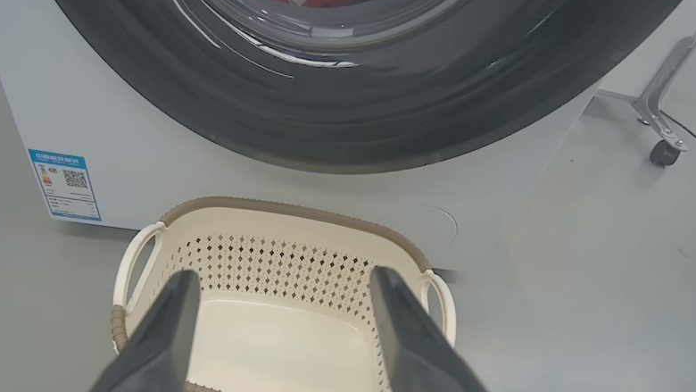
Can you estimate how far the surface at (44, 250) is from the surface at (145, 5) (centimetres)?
I get 36.1 centimetres.
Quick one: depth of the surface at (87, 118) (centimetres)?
Estimated at 42.9 centimetres.
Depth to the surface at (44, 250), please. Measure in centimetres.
That's 51.1 centimetres.
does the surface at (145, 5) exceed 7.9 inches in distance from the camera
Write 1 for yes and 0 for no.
1
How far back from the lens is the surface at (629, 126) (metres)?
It's 1.228 metres away.
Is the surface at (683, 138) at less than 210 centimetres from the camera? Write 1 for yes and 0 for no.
1
